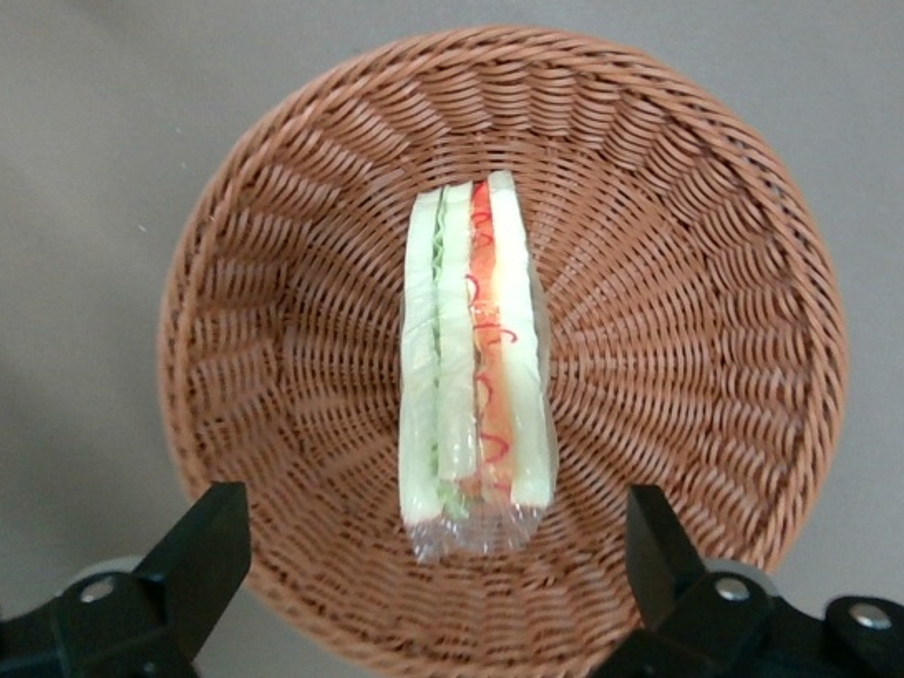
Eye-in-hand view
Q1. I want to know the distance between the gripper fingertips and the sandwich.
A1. ~6.2 centimetres.

